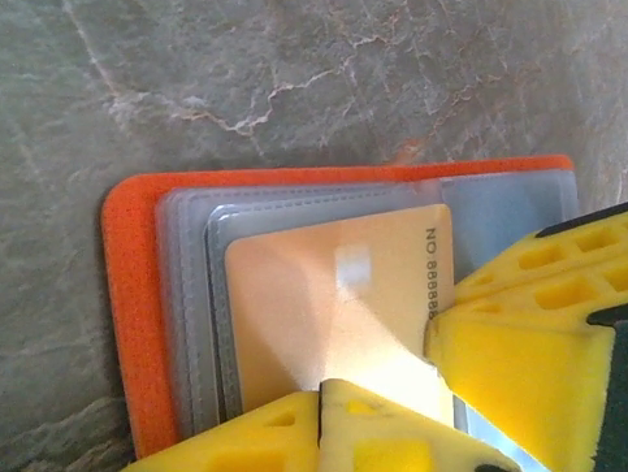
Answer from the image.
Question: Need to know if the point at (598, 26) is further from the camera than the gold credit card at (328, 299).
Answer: Yes.

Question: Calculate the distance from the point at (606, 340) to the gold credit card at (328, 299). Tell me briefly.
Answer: ~4.9 cm

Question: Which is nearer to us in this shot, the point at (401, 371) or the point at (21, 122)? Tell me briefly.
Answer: Looks like the point at (21, 122).

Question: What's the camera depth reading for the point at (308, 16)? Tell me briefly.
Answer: I'd estimate 11.8 cm.

